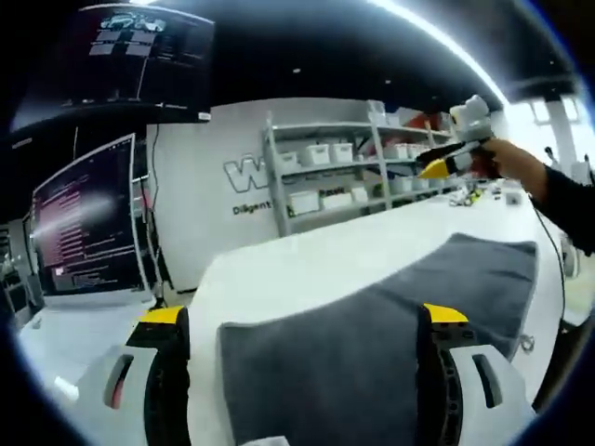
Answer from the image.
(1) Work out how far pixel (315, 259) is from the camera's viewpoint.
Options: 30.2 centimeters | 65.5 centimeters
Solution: 65.5 centimeters
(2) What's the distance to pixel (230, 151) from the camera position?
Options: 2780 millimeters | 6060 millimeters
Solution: 2780 millimeters
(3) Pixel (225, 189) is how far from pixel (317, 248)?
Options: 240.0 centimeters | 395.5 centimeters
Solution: 240.0 centimeters
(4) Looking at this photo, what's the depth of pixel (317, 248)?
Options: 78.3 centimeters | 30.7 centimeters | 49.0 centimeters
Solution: 78.3 centimeters
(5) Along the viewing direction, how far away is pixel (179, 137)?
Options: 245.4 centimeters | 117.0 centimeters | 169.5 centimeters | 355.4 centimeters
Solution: 245.4 centimeters
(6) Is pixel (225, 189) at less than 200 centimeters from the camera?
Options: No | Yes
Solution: No
